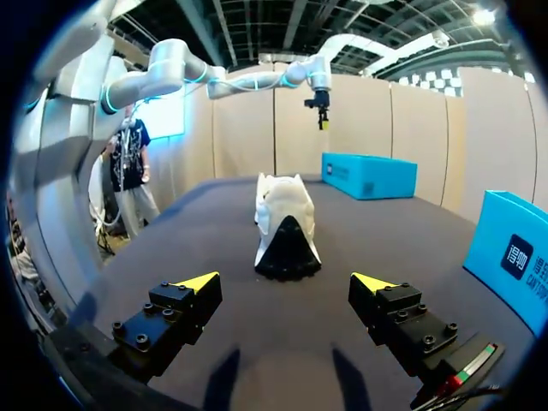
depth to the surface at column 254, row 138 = 1.77m
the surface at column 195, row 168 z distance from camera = 1.97m
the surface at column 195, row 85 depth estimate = 1.56m
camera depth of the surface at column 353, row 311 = 0.17m
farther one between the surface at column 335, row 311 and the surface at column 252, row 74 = The surface at column 252, row 74
